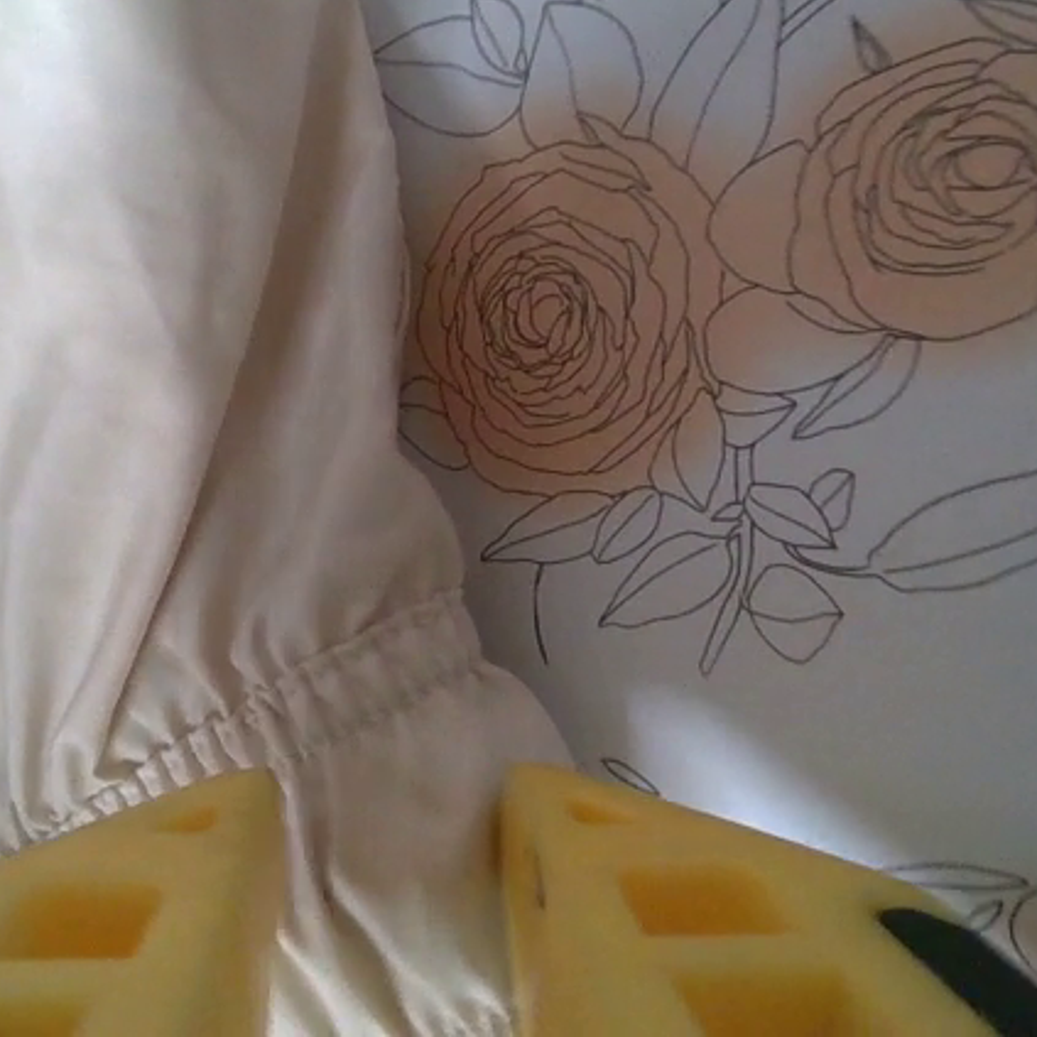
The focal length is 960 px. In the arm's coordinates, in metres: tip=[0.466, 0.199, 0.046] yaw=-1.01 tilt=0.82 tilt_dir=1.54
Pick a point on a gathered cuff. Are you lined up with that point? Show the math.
Gathered cuff: pixel (297, 709)
Where the gripper would land if lowered vertically: (439, 790)
Error right in the image ≈ -0.015 m
Error up in the image ≈ 0.006 m
Image right, in the arm's axes = (cos(yaw), sin(yaw)) = (cos(-1.01), sin(-1.01)) = (0.532, -0.847)
Image up, in the arm's axes = (-sin(yaw), cos(yaw)) = (0.847, 0.532)
Move = error right × image right + error up × image up = -0.015 × (0.532, -0.847) + 0.006 × (0.847, 0.532) = (-0.003, 0.016) m
Goal = tip + move = (0.466, 0.199) + (-0.003, 0.016) = (0.463, 0.215) m
Distance to move = √((-0.003)² + 0.016²) = 0.016 m
Lined up (within 0.02 m)? 0.016 < 0.02, so yes
